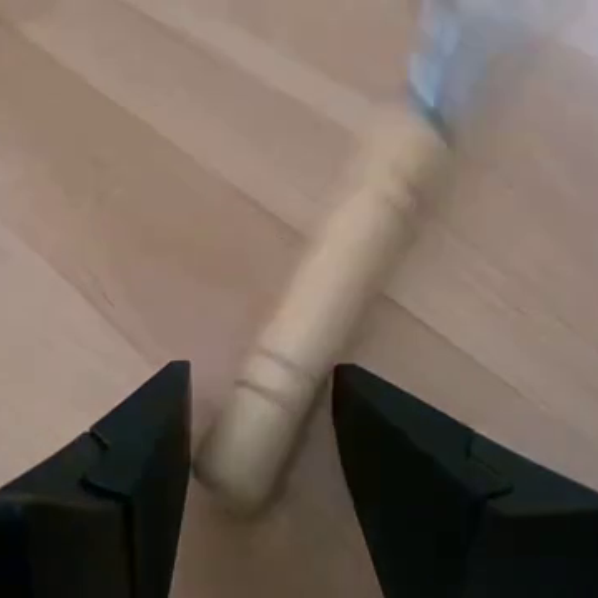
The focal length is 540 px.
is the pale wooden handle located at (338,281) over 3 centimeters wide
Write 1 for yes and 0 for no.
0
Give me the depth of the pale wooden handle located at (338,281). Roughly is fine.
0.12 meters
